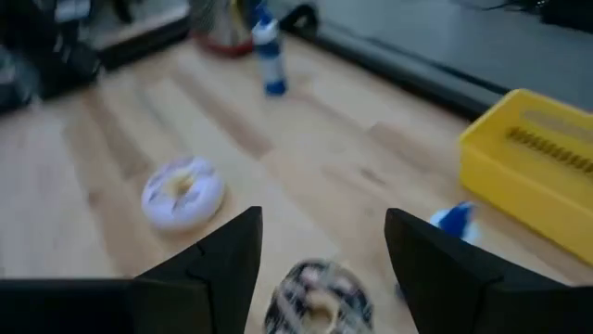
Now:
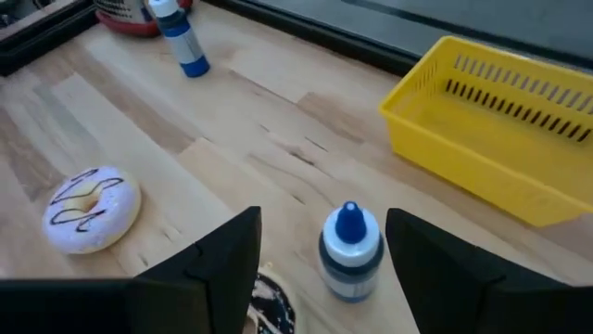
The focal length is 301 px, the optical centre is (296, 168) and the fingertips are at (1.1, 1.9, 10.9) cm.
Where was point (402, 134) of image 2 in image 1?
[476, 166]
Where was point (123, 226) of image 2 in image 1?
[208, 213]
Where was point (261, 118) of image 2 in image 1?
[335, 138]
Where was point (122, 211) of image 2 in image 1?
[209, 199]
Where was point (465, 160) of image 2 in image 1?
[538, 196]
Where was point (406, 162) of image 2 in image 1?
[474, 196]
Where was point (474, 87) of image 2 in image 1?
[541, 137]
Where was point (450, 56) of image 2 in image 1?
[521, 106]
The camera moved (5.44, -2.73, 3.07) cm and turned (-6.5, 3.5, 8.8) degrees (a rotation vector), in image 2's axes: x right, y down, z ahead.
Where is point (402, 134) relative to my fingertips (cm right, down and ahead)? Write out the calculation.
In image 1: (476, 166)
Lens distortion: small
Without the rotation = (476, 166) rotated by (6.5, -3.5, -8.8) degrees = (449, 107)
Shift in x = 449 − 402 = 47 px
Pixels from centre = 449 − 296 = 153 px
Depth = (focal length × move right − pixels from centre × move ahead) ÷ shift = (301 × 5.44 − 153 × 3.07) ÷ 47 = (1637.44 − 469.71) ÷ 47 = 1167.73 ÷ 47 = 24.8 cm
Right of the camera = (x − centre x) × depth ÷ focal length = (402 − 296) × 24.8 ÷ 301 = 8.7 cm
Down from the camera = (y − centre y) × depth ÷ focal length = (134 − 168) × 24.8 ÷ 301 = -2.8 cm
From the fingertips = (right, down, depth) − fingertips = (8.7, -2.8, 24.8) − (1.1, 1.9, 10.9) = (7.6, -4.7, 13.9) cm
Would the fingertips close on that exact spot? no
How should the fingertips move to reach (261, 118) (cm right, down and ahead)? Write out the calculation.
In image 1: (335, 138)
Lens distortion: small
Without the rotation = (335, 138) rotated by (6.5, -3.5, -8.8) degrees = (309, 99)
Shift in x = 309 − 261 = 48 px
Pixels from centre = 309 − 296 = 13 px
Depth = (focal length × move right − pixels from centre × move ahead) ÷ shift = (301 × 5.44 − 13 × 3.07) ÷ 48 = (1637.44 − 39.91) ÷ 48 = 1597.53 ÷ 48 = 33.3 cm
Right of the camera = (x − centre x) × depth ÷ focal length = (261 − 296) × 33.3 ÷ 301 = -3.9 cm
Down from the camera = (y − centre y) × depth ÷ focal length = (118 − 168) × 33.3 ÷ 301 = -5.5 cm
From the fingertips = (right, down, depth) − fingertips = (-3.9, -5.5, 33.3) − (1.1, 1.9, 10.9) = (-5.0, -7.4, 22.4) cm
Would the fingertips close on that exact spot? no
